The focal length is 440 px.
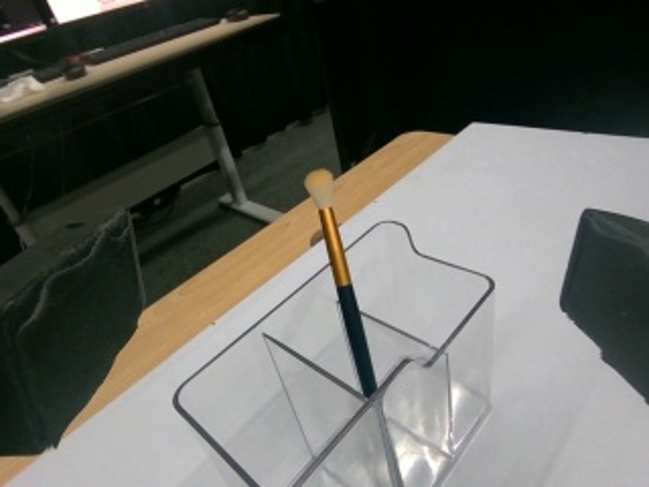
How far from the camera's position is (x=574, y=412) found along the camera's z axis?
22.5 cm

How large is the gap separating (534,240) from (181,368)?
281mm

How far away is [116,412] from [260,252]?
0.203 meters

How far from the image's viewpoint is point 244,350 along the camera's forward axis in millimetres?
174

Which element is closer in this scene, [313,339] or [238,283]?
[313,339]

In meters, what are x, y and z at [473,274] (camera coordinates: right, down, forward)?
(0.067, 0.014, 0.198)

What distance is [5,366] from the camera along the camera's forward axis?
0.195ft

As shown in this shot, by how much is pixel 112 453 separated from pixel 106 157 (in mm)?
1546

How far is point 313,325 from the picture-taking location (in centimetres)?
20.2

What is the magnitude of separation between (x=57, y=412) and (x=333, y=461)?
3.41 inches

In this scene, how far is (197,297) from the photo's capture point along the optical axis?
404mm

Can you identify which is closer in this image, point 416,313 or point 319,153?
point 416,313

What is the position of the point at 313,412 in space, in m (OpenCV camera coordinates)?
(-0.005, 0.070, 0.180)

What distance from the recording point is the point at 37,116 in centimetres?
85.8

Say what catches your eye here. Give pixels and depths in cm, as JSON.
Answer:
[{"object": "brush", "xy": [343, 287], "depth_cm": 19.1}, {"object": "organizer", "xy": [443, 305], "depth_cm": 21.5}]

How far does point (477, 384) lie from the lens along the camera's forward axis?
209 millimetres

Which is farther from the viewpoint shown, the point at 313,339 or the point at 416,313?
the point at 416,313

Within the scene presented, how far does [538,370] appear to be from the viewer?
249mm
